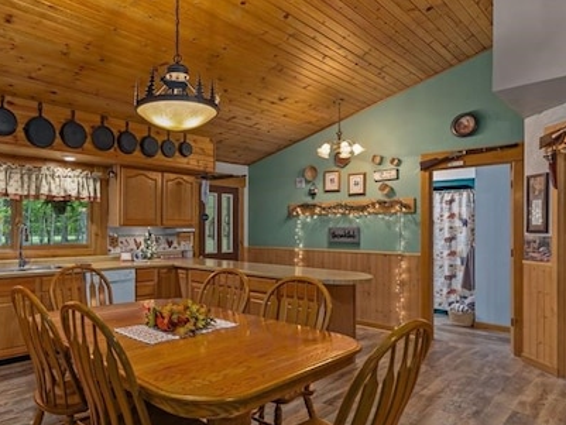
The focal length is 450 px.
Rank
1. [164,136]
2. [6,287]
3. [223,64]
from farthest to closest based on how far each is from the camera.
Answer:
[164,136]
[223,64]
[6,287]

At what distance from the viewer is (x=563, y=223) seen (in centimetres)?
421

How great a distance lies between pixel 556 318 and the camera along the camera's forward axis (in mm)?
4194

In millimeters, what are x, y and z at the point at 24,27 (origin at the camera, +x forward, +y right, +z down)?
(3077, -1894, -1359)

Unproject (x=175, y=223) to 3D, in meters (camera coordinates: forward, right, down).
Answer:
(5.42, -1.35, 0.14)

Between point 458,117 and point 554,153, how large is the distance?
1.40 meters

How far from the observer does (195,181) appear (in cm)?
574

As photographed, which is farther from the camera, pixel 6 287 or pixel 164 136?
pixel 164 136

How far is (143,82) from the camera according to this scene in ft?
13.9

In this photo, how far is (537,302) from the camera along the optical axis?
14.5ft

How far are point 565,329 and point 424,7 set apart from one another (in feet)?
9.91

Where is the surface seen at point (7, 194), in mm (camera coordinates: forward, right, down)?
(4059, -2715, -186)

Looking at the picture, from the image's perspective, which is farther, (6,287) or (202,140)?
(202,140)

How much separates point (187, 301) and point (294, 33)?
278 centimetres

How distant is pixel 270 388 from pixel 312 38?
11.6 feet

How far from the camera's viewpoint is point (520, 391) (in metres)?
3.73

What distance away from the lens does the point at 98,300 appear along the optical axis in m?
3.69

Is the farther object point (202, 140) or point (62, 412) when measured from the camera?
point (202, 140)

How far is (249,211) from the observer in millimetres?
7256

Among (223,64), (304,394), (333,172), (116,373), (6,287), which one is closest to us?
(116,373)

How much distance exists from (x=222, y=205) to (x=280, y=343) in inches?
198

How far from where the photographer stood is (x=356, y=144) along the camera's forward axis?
591cm

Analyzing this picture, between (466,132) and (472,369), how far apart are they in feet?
8.42
